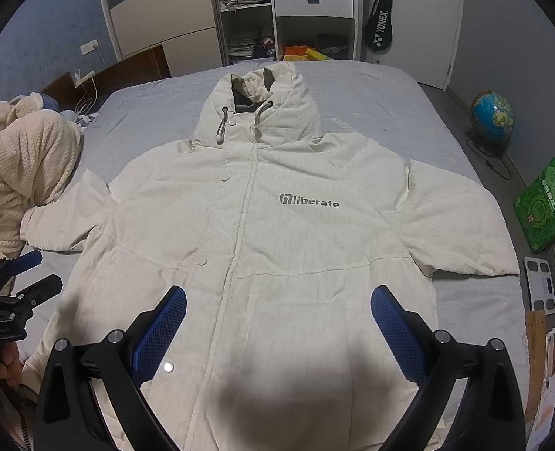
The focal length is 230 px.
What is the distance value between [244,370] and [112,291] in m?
0.22

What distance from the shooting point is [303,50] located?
4.292ft

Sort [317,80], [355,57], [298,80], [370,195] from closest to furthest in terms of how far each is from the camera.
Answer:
[370,195] < [298,80] < [317,80] < [355,57]

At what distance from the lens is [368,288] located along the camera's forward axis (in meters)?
0.24

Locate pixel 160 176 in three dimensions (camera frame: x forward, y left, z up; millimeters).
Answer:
(391, 226, 94)

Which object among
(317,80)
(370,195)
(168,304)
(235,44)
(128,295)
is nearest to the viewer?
(168,304)

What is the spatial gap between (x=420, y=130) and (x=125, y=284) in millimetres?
690

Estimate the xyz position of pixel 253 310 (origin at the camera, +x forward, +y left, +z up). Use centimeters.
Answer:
(24.3, 2.8, -9.5)

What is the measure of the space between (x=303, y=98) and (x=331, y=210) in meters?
0.24

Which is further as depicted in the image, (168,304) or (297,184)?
(297,184)

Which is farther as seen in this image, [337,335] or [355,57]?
[355,57]

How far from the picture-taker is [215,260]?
11.40 inches

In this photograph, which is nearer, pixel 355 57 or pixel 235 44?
pixel 355 57

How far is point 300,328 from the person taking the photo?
0.724ft

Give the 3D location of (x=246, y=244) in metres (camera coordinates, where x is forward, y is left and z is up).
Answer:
(0.299, 0.040, -0.025)

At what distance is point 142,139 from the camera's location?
0.56m

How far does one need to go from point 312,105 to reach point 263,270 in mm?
332

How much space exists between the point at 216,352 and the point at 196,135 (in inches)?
16.28

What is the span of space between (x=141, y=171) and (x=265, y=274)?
0.34 meters

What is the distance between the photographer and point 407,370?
6.2 centimetres

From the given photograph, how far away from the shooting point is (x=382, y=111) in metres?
0.51

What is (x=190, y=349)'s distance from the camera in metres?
0.22

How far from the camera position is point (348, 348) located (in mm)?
198
